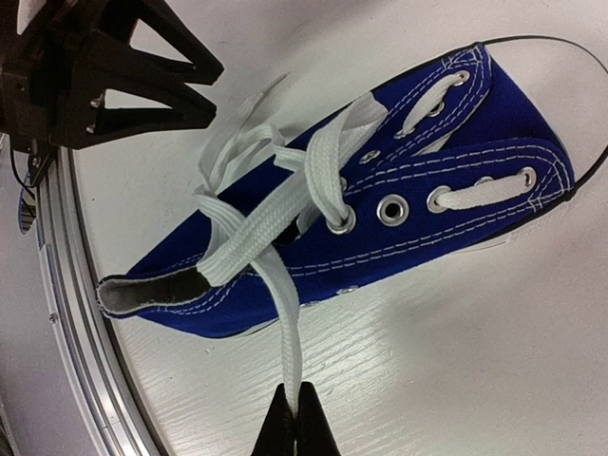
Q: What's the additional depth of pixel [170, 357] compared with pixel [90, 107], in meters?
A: 0.083 m
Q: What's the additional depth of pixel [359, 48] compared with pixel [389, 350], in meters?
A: 0.026 m
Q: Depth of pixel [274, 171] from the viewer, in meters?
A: 0.146 m
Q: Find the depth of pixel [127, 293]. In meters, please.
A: 0.130 m
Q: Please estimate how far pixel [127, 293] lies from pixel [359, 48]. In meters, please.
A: 0.181 m
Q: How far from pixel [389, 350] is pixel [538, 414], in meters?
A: 0.085 m
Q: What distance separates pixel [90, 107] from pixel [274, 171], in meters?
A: 0.093 m
